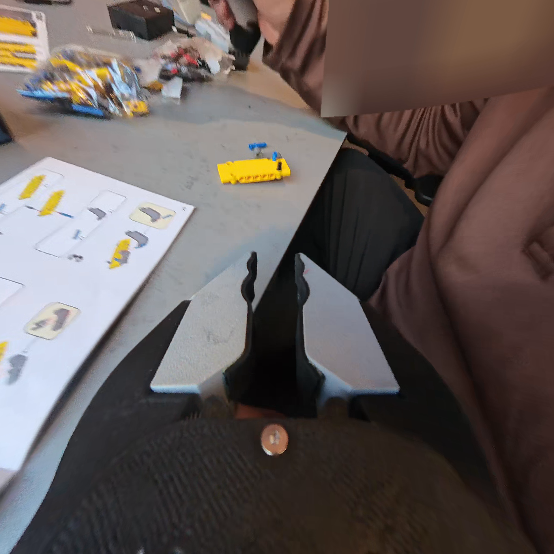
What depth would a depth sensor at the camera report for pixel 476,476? 48 mm.
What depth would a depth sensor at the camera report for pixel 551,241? 150 mm.
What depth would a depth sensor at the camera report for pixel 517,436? 136 mm.
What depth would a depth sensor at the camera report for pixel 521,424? 134 mm.
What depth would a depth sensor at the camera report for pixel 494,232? 172 mm.
